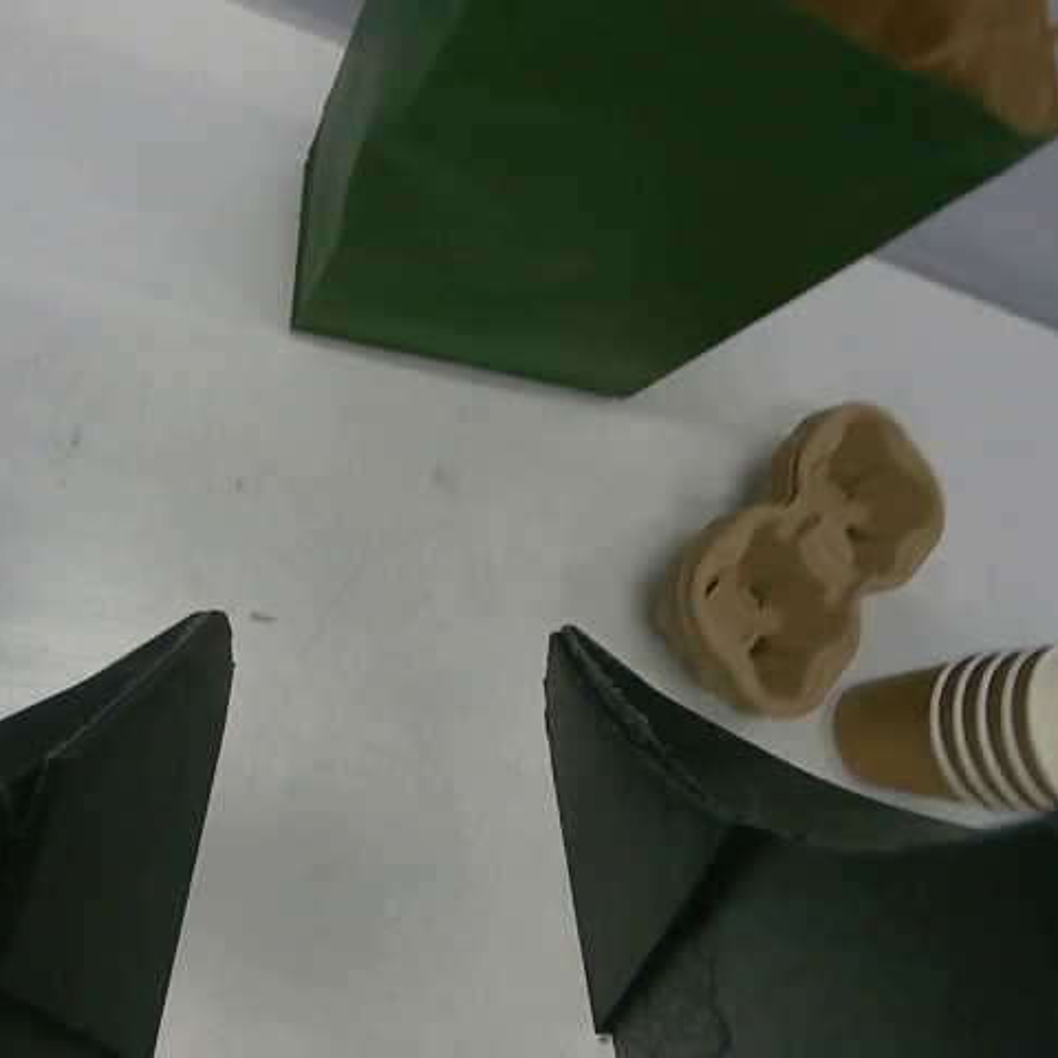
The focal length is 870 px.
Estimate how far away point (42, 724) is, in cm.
9.4
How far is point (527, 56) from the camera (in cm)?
27.6
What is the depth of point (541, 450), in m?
0.516
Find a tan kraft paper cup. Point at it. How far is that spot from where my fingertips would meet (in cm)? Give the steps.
Where the fingertips would meet: pixel (385, 639), depth ~ 14.9 cm
Tan kraft paper cup: pixel (882, 726), depth ~ 50.0 cm
Forward = object depth - fingertip depth = 50.0 - 14.9 = 35.1 cm
Right of the fingertips ~ 27.8 cm
Down from the fingertips ~ 9.2 cm
Distance = sqrt(forward**2 + right**2 + down**2) = sqrt(35.1**2 + 27.8**2 + 9.2**2) = 45.7 cm
